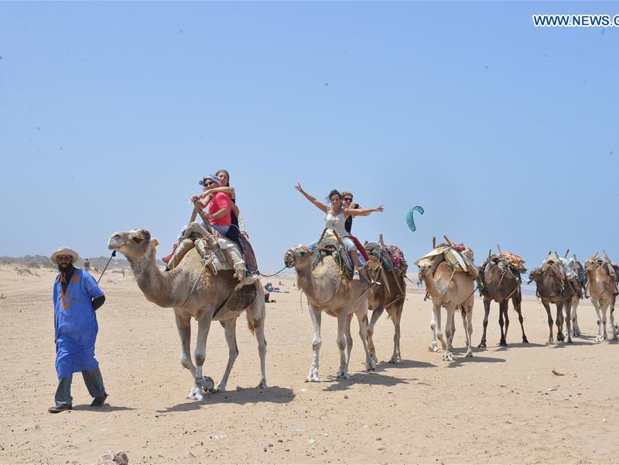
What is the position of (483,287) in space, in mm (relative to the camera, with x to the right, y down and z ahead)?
(4764, 1498, 17664)

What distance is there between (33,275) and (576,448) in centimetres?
3553

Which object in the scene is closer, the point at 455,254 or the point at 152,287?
the point at 152,287

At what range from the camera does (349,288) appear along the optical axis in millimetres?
11519

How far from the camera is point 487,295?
58.4ft

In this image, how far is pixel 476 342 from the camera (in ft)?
63.3

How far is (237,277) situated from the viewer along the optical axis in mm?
10034

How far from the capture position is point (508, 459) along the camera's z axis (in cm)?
682

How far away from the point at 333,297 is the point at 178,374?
3381 mm

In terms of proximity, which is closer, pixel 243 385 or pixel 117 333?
pixel 243 385

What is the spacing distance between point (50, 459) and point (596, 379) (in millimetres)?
9183

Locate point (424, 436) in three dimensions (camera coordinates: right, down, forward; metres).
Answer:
(1.36, 2.41, 7.60)

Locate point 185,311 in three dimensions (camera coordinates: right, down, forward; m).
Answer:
(-1.89, 1.21, 9.76)

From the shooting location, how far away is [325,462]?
6.82m

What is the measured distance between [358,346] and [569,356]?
517 centimetres

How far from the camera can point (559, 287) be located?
18.3 metres

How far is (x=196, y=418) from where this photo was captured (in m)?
8.40

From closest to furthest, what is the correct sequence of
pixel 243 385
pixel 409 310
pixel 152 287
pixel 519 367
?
pixel 152 287, pixel 243 385, pixel 519 367, pixel 409 310

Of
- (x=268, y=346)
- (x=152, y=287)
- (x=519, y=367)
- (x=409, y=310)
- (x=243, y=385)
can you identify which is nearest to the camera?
(x=152, y=287)

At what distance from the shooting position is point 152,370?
1243cm

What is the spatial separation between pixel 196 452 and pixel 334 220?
5621mm

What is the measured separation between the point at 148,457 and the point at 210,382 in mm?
3395
